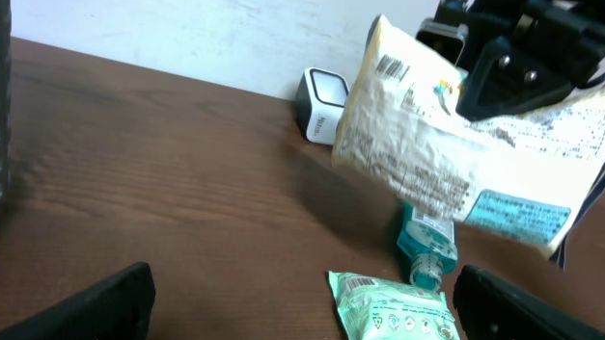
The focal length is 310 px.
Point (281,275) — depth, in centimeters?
29.0 centimeters, roughly.
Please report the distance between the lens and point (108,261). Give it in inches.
Approximately 9.5 inches.
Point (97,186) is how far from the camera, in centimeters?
Estimated at 29.6 centimeters.
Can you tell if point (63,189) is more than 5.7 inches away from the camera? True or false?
True
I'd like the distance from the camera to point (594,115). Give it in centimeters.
It's 20.4 centimeters away.
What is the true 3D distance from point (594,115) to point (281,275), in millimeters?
266 millimeters or so.
